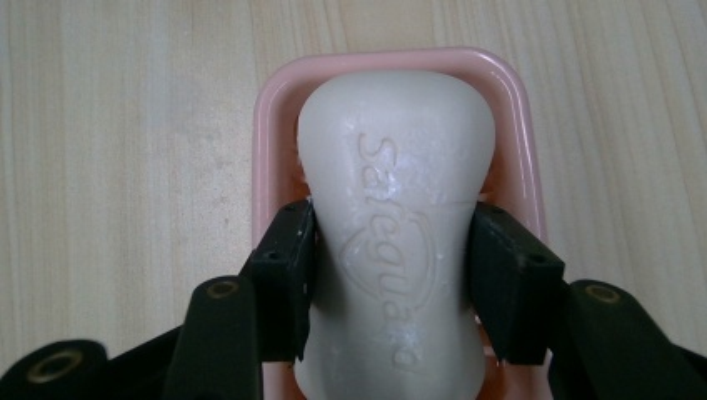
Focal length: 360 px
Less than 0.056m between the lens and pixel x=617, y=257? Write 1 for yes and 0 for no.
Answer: 0
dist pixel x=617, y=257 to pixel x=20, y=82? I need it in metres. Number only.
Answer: 0.252
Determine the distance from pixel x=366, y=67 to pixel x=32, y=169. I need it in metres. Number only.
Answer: 0.144
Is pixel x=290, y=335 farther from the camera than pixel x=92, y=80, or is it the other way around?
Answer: pixel x=92, y=80
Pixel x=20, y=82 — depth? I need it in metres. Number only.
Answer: 0.155
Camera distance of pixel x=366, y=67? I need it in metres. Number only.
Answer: 0.110
